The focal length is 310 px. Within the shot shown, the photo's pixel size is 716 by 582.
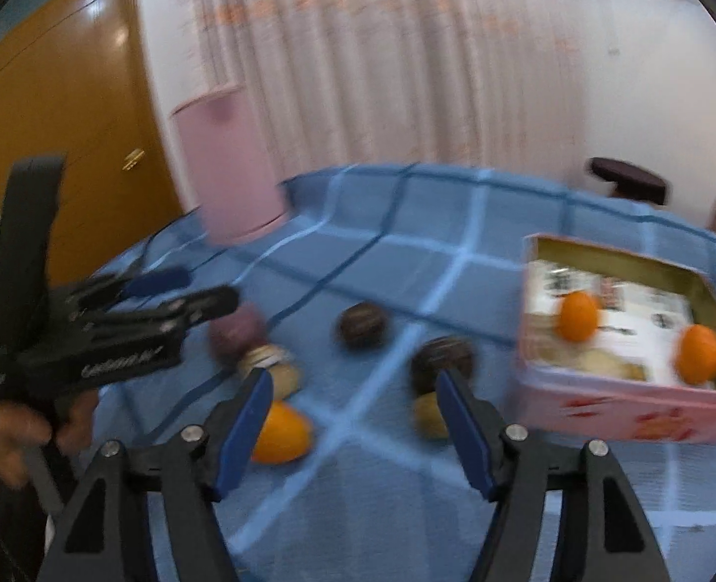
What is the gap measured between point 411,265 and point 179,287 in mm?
209

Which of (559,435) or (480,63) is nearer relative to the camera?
(559,435)

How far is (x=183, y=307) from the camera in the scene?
0.139 metres

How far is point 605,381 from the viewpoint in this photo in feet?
0.327

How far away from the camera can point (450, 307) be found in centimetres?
23.2

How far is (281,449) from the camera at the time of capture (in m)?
0.132

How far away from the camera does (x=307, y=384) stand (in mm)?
190

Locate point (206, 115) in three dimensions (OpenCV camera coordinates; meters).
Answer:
(-0.194, -0.229, 0.308)

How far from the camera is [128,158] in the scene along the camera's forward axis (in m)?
0.762

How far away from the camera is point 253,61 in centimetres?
76.0

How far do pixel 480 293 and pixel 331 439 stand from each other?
0.168 m

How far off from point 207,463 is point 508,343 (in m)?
0.194

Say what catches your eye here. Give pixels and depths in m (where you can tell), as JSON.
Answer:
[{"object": "dark fruit", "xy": [443, 361], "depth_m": 0.149}, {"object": "orange", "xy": [282, 434], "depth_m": 0.134}, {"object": "tin", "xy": [623, 402]}]

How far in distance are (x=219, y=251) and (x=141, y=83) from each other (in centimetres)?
90.8

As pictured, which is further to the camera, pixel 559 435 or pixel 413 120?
pixel 413 120

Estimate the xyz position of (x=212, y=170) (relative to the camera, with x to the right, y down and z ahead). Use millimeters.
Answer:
(-196, -164, 353)

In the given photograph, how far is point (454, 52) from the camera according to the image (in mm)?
951

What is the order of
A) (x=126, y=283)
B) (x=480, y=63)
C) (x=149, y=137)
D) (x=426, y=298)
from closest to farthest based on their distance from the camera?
(x=126, y=283)
(x=426, y=298)
(x=149, y=137)
(x=480, y=63)
